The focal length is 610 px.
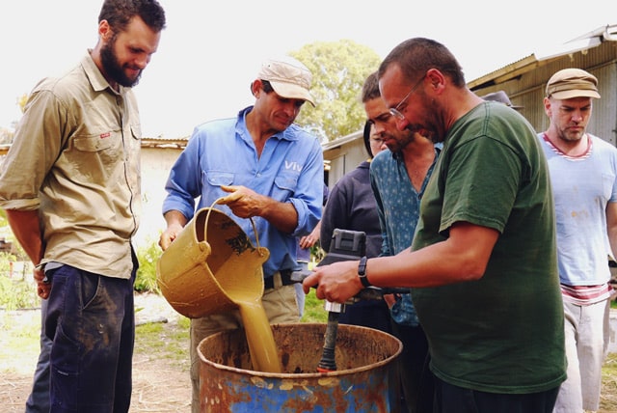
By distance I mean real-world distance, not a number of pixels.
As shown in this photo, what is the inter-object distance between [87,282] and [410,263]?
1.41m

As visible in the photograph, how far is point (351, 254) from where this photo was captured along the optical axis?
2.13 metres

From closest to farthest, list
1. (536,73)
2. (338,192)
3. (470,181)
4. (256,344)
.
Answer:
1. (470,181)
2. (256,344)
3. (338,192)
4. (536,73)

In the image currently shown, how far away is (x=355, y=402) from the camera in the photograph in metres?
2.01

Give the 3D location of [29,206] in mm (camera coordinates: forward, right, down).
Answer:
(2445, -1116, -2)

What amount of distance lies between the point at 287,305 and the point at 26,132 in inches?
55.1

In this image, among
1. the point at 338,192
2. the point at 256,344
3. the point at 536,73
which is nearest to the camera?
the point at 256,344

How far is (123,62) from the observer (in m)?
2.64

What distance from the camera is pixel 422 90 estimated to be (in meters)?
1.92

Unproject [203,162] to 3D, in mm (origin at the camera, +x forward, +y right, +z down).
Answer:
(2988, -511, -214)

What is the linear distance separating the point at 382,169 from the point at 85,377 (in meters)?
1.56

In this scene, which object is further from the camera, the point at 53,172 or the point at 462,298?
the point at 53,172

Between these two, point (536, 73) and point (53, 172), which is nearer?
point (53, 172)

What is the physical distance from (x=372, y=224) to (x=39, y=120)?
1839mm

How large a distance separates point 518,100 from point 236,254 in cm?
718

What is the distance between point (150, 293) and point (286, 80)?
7.28 meters

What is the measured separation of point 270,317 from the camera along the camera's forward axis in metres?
2.96

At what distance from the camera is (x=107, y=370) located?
8.39ft

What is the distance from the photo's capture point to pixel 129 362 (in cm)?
288

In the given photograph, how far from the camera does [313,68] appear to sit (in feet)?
115

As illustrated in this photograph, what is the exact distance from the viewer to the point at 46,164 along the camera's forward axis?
2465 millimetres

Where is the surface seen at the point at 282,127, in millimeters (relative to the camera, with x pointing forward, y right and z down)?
(2979, -124, -383)

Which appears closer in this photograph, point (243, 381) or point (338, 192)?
point (243, 381)
